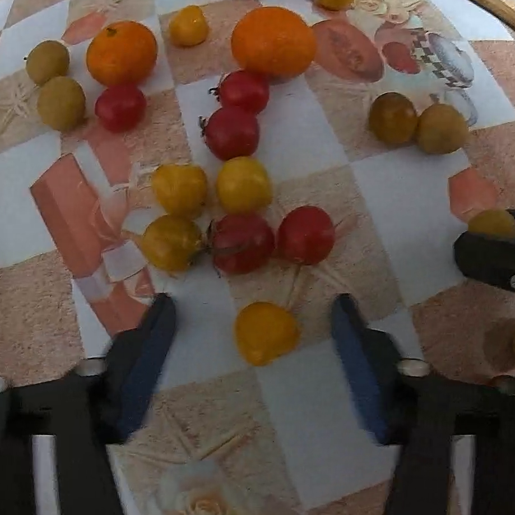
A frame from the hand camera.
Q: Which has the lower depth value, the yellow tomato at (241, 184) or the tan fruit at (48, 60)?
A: Pretty sure it's the yellow tomato.
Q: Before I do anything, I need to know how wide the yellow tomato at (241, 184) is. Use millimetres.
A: About 20 mm across.
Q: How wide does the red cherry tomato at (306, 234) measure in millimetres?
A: Probably around 20 mm.
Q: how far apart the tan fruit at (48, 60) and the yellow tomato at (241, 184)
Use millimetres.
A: 129 mm or so.
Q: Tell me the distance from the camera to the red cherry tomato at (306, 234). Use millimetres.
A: Maybe 117 mm.
